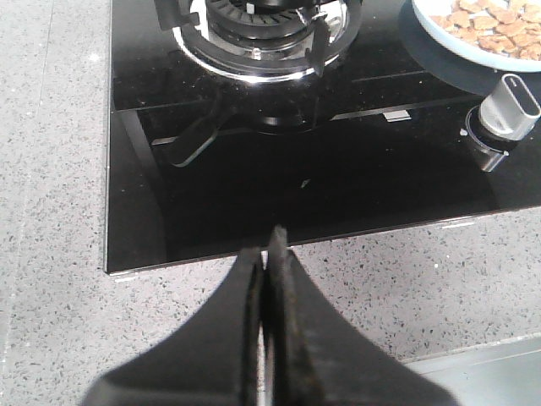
Q1. Is the spot at (265, 150) more in the foreground than the spot at (126, 255)?
A1. No.

Q2. Need depth of the spot at (28, 243) from the camera. (Unit: mm)
A2. Measured from the camera, the spot at (28, 243) is 293 mm away.

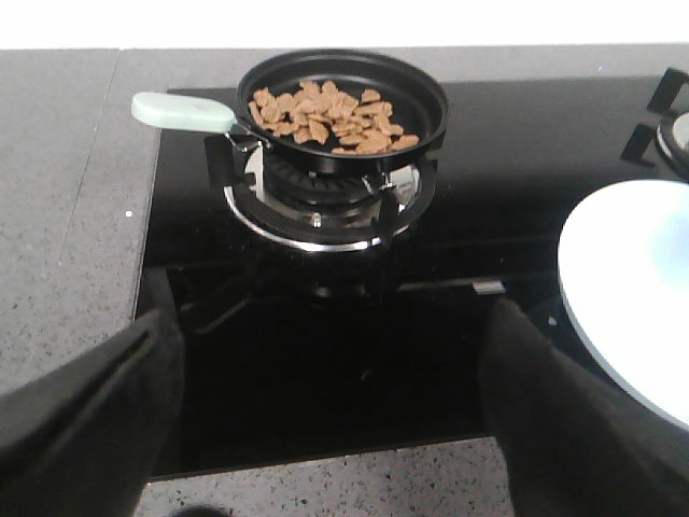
Q3. Is the spot at (643, 306) more in the foreground than the spot at (593, 39)?
A3. Yes.

Q4. Need depth of the spot at (298, 394) from the camera. (Unit: mm)
A4. Measured from the camera, the spot at (298, 394) is 323 mm away.

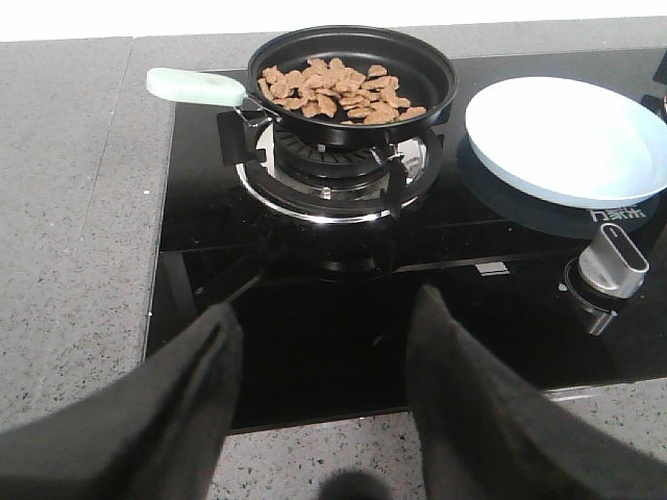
Q5. Is the spot at (398, 432) more in the foreground than the spot at (467, 386)?
A5. No.

Q6. Need depth of the spot at (193, 332) from the camera. (Unit: mm)
A6. Measured from the camera, the spot at (193, 332) is 99 mm away.

